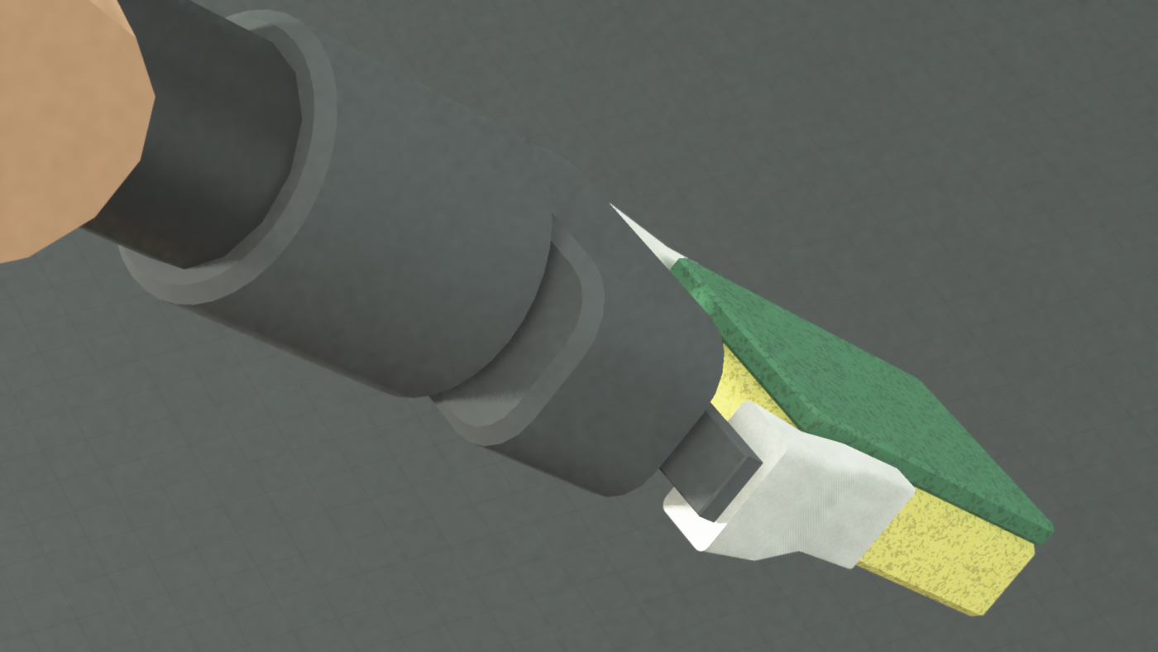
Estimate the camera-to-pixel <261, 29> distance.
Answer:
~673 mm
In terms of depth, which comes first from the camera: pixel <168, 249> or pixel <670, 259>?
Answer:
Pixel <168, 249>
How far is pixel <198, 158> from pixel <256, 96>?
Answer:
~17 mm
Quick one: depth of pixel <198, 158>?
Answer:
~641 mm
